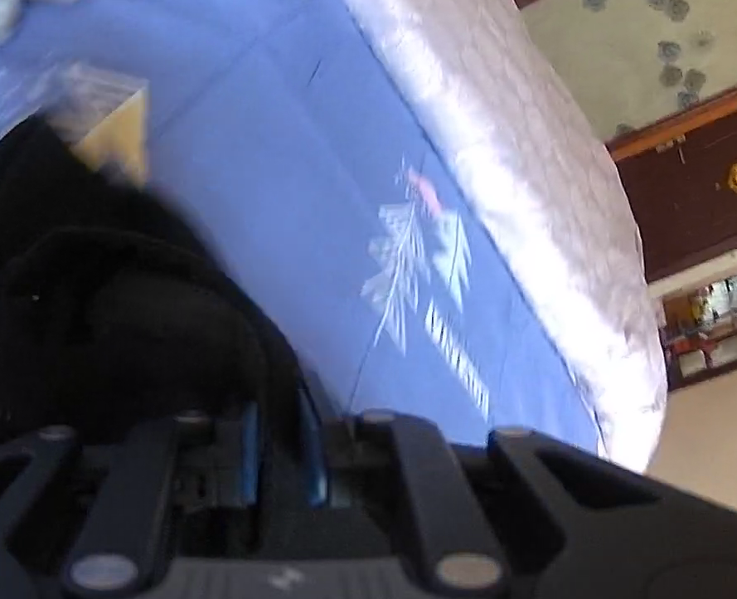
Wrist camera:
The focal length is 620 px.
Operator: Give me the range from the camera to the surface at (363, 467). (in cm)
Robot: 10
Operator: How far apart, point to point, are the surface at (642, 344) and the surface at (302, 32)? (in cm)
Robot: 77
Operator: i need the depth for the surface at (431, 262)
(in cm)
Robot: 61
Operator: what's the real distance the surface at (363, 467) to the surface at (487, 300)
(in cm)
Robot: 63
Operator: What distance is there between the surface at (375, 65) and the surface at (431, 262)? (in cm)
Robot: 23
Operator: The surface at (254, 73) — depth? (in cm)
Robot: 43
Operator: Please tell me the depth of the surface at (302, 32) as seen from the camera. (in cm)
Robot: 52
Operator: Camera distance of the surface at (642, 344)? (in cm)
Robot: 98
